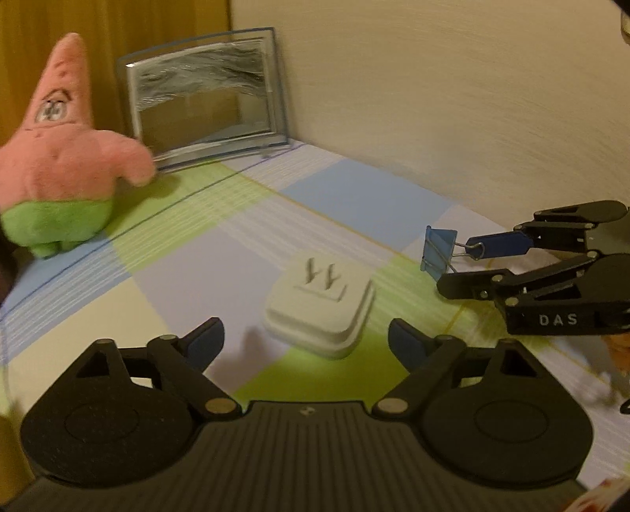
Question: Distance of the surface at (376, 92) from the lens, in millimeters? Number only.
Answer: 291

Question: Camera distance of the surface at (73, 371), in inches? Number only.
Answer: 2.4

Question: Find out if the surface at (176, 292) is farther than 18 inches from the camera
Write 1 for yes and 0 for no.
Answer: 0

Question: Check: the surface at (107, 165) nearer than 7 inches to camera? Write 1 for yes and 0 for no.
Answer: 0

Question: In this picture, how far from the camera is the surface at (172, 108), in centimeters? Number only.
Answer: 31.5

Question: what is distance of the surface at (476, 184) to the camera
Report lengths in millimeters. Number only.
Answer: 267

